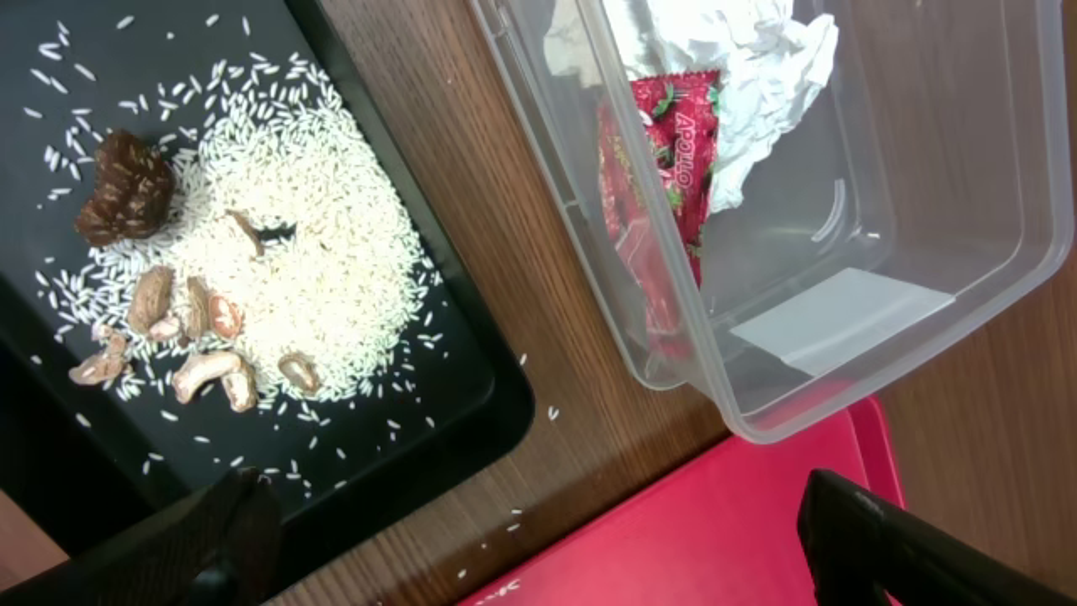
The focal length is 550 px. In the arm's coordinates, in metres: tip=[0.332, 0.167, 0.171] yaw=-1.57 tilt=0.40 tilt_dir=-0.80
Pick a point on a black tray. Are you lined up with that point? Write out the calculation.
Black tray: at (473, 393)
Going straight down, the gripper lands at: (431, 309)
Error right in the image ≈ 0.020 m
Error up in the image ≈ -0.045 m
Image right, in the arm's axes = (cos(yaw), sin(yaw)) = (cos(-1.57), sin(-1.57)) = (0.001, -1.000)
Image up, in the arm's axes = (-sin(yaw), cos(yaw)) = (1.000, 0.001)
Move = error right × image right + error up × image up = 0.020 × (0.001, -1.000) + (-0.045) × (1.000, 0.001) = (-0.045, -0.020) m
Goal = tip + move = (0.332, 0.167) + (-0.045, -0.020) = (0.287, 0.147) m
Length of the move = √((-0.045)² + (-0.020)²) = 0.049 m
Lined up (within 0.02 m)? 0.049 ≥ 0.02, so no
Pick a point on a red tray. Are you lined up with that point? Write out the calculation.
Red tray: at (694, 544)
Going straight down, the gripper lands at: (431, 309)
Error right in the image ≈ 0.160 m
Error up in the image ≈ -0.160 m
Image right, in the arm's axes = (cos(yaw), sin(yaw)) = (cos(-1.57), sin(-1.57)) = (0.001, -1.000)
Image up, in the arm's axes = (-sin(yaw), cos(yaw)) = (1.000, 0.001)
Move = error right × image right + error up × image up = 0.160 × (0.001, -1.000) + (-0.160) × (1.000, 0.001) = (-0.160, -0.160) m
Goal = tip + move = (0.332, 0.167) + (-0.160, -0.160) = (0.172, 0.007) m
Length of the move = √((-0.160)² + (-0.160)²) = 0.226 m
Lined up (within 0.02 m)? 0.226 ≥ 0.02, so no
